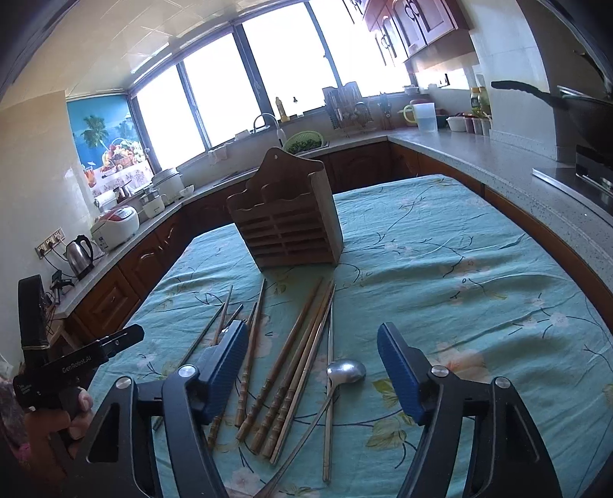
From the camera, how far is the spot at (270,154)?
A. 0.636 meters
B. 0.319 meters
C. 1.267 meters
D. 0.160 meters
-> B.
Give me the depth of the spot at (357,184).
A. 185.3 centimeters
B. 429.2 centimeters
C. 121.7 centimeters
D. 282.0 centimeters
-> C.
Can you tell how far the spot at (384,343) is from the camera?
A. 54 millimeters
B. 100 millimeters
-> B.
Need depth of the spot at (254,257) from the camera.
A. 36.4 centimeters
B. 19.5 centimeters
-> A.
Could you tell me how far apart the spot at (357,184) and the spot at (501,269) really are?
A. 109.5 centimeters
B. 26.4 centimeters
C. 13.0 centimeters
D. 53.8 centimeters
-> A.
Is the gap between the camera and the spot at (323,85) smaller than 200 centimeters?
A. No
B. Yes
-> B.
